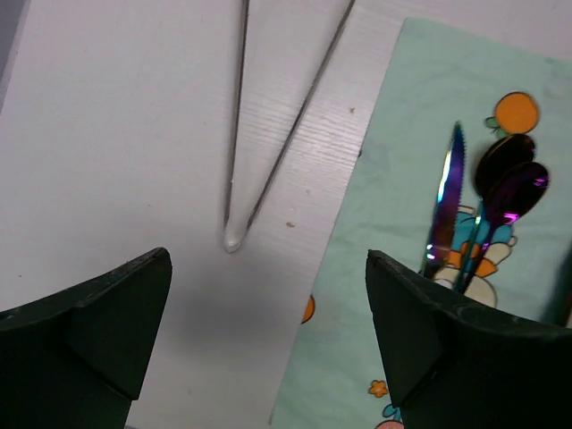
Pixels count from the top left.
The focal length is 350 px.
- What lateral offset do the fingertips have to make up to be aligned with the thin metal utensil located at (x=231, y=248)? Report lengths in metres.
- About 0.035 m to the left, I think.
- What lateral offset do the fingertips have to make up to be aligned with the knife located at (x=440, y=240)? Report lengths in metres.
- About 0.137 m to the right, I think.
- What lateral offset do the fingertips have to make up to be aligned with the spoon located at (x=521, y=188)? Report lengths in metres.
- About 0.188 m to the right, I think.
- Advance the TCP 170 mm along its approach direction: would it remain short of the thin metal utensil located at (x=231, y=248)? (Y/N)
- N
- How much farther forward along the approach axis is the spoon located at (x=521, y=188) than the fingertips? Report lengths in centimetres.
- That'd be 10.4 cm.
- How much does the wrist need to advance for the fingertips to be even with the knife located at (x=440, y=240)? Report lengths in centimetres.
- Approx. 8.6 cm.
